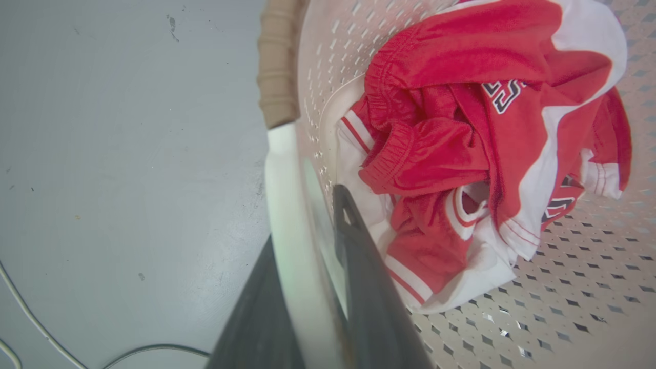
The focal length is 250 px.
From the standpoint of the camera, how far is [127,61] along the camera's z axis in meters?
0.386

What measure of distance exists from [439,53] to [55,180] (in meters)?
0.584

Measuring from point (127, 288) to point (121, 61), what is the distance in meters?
0.382

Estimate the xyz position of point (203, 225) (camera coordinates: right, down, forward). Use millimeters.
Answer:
(-210, 84, 423)

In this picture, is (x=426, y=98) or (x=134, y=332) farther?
(x=134, y=332)

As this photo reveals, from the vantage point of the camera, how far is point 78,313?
16.64 inches

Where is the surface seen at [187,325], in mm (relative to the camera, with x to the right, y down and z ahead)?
(-250, 269, 439)

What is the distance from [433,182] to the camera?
19.0 cm

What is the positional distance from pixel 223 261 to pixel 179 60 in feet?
1.107

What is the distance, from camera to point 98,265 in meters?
0.417

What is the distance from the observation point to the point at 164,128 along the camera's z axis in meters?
0.402

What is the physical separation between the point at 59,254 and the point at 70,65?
321 millimetres

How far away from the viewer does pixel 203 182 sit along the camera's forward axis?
0.415 metres

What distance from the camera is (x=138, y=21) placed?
38.0 centimetres

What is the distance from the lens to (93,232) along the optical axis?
1.347 feet

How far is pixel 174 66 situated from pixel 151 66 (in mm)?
36

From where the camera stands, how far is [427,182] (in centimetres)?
19.0

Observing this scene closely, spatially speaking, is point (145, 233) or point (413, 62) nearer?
point (413, 62)

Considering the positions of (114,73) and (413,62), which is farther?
(114,73)

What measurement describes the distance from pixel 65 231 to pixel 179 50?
364 mm

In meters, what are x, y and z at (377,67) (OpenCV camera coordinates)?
(0.036, -0.079, 0.183)
